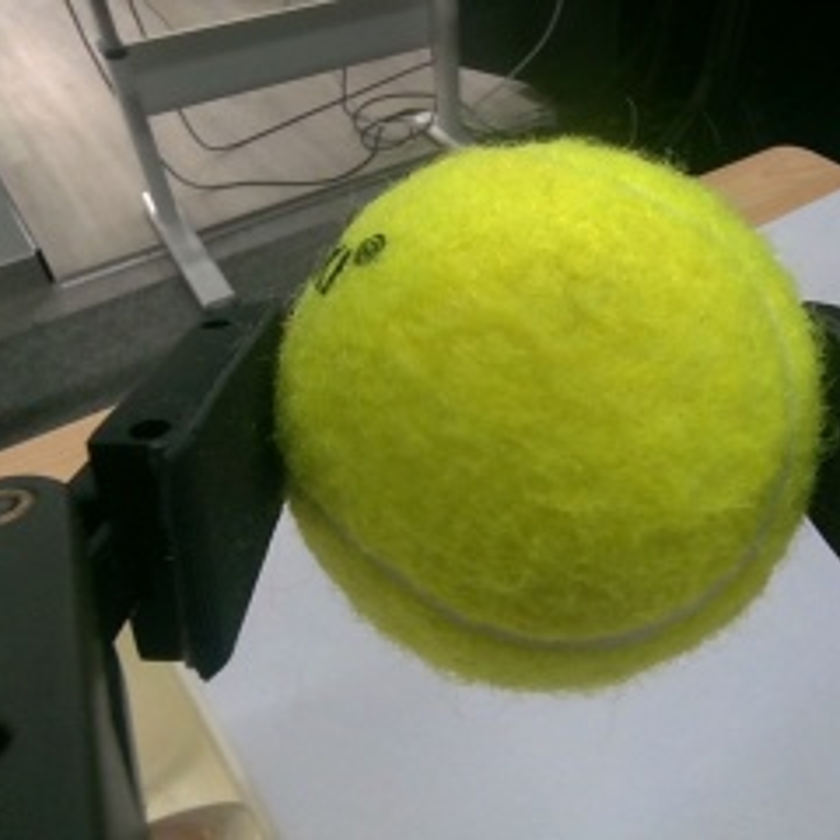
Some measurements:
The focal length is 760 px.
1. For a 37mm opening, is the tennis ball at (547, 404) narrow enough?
no
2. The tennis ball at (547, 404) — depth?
8.3cm
